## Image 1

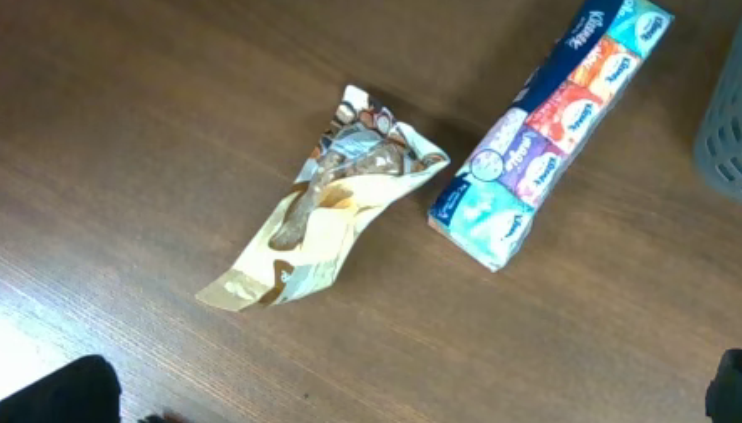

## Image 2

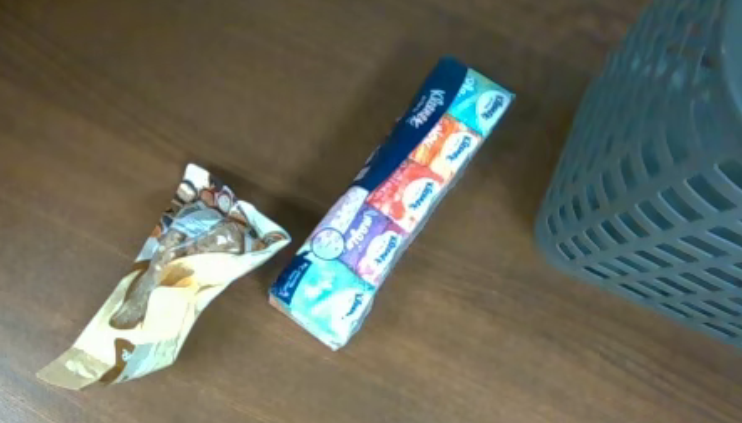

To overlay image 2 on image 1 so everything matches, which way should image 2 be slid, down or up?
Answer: Up.
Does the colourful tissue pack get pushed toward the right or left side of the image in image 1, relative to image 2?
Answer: Right.
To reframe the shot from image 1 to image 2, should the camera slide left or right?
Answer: Right.
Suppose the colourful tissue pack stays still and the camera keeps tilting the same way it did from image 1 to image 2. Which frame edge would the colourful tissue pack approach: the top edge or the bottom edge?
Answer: The bottom edge.
